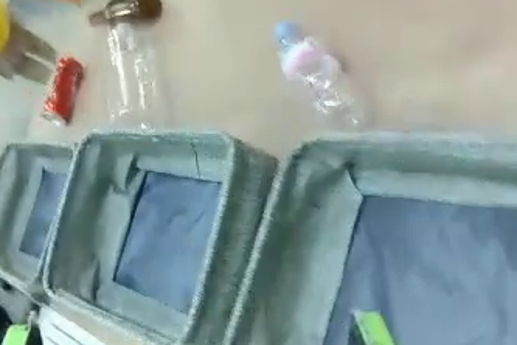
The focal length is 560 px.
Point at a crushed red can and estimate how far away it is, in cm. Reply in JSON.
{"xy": [64, 86], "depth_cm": 103.3}
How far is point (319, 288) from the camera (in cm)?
50.2
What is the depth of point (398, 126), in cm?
51.0
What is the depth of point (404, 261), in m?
0.452
